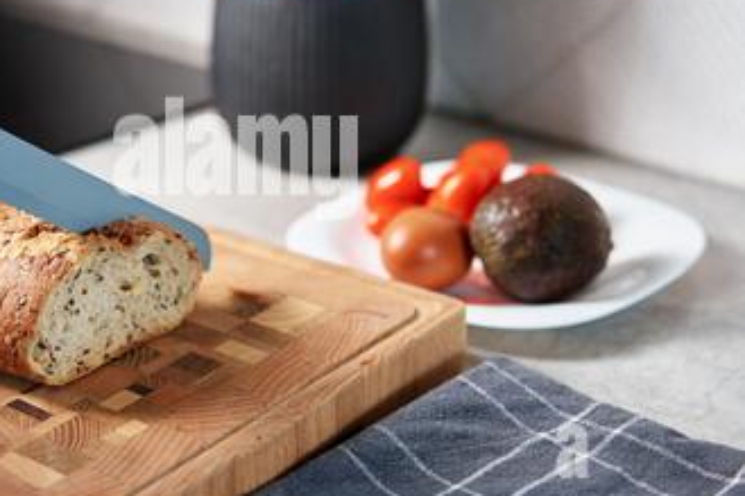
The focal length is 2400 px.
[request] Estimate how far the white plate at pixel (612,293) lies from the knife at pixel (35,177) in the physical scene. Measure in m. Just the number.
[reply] 0.34
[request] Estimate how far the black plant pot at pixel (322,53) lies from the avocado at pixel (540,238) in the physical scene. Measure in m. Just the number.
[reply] 0.26
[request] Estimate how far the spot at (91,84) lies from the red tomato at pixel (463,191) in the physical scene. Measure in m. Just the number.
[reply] 0.43
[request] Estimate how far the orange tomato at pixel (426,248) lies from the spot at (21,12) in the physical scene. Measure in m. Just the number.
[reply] 0.71
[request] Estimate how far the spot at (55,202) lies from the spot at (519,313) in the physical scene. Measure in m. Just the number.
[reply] 0.27
